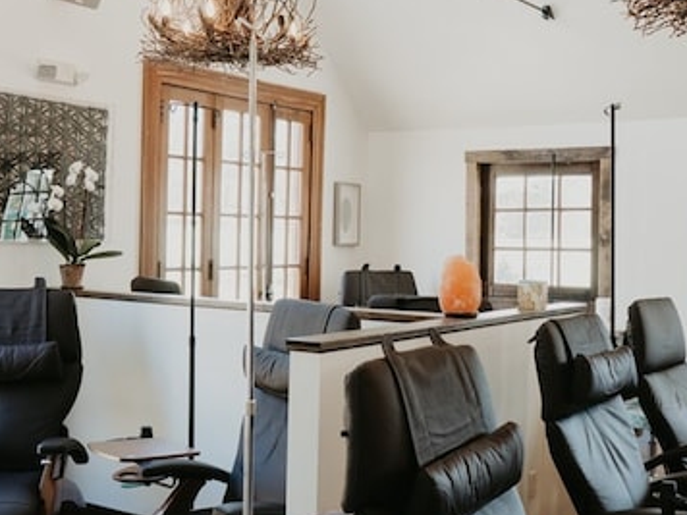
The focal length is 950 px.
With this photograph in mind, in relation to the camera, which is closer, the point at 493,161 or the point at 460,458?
the point at 460,458

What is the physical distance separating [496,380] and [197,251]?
294cm

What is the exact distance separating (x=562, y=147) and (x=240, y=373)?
3.40m

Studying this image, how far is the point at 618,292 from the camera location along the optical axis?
6.31m

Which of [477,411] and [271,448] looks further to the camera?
[271,448]

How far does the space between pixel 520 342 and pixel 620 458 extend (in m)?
0.67

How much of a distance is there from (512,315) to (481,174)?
3.35 metres

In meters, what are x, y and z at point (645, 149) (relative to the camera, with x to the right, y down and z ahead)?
(2.01, -0.72, 6.18)

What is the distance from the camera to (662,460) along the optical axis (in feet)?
12.9

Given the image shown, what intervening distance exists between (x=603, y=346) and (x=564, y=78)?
3108mm

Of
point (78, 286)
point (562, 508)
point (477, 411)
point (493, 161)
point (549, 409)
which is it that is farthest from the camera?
point (493, 161)

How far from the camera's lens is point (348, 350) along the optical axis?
279 cm

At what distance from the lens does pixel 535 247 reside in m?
6.85

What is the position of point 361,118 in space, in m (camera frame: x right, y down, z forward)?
(0.15, -1.09, 7.48)

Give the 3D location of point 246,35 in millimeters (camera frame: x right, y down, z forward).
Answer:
(-402, -925, 4012)

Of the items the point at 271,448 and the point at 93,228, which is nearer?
the point at 271,448

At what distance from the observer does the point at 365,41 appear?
22.2ft

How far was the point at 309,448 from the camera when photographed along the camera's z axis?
8.81 feet

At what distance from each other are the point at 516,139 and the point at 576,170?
0.51 m

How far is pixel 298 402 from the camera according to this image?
2.72 metres

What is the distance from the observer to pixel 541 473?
12.9ft

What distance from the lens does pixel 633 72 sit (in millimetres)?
5902

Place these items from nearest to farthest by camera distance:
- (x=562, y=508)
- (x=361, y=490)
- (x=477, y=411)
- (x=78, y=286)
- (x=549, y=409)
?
(x=361, y=490) < (x=477, y=411) < (x=549, y=409) < (x=562, y=508) < (x=78, y=286)
